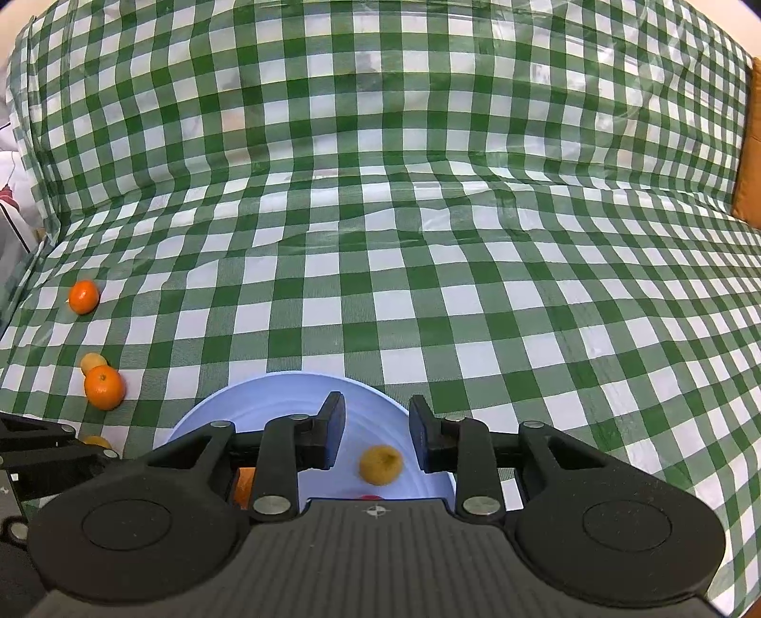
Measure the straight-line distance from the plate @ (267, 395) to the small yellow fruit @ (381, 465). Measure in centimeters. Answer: 9.4 centimeters
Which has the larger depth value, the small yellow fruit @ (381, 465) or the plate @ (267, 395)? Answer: the plate
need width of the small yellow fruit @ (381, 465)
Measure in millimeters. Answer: 28 millimeters
